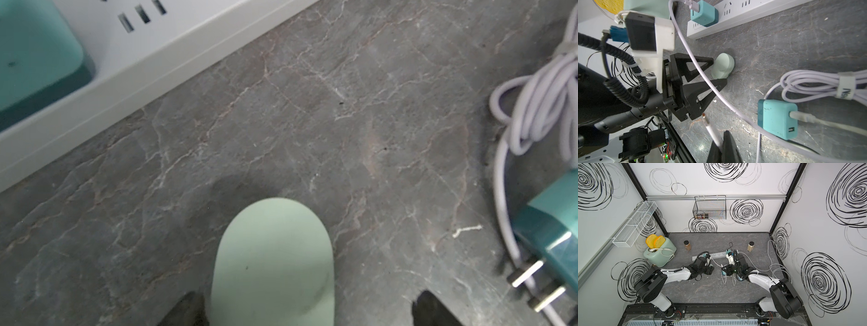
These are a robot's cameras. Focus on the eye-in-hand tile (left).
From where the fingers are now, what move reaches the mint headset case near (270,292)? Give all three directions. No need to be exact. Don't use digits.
Left: eleven millimetres, up: zero millimetres, forward: three millimetres

